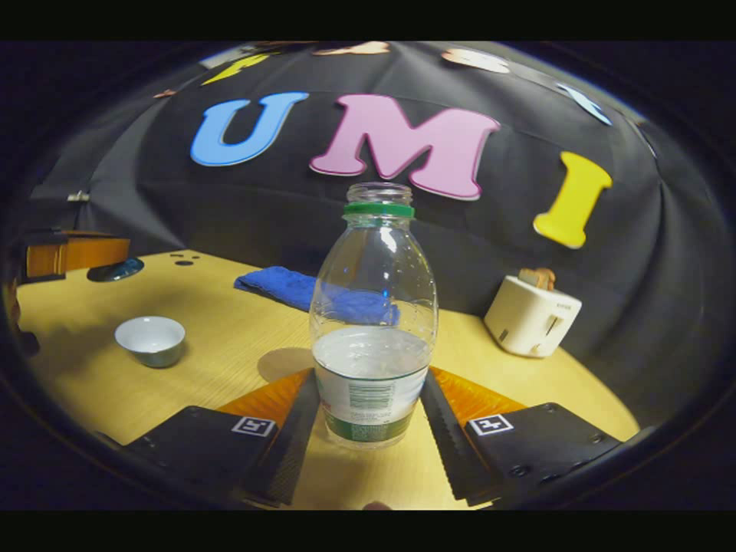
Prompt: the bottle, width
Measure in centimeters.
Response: 6.0 cm

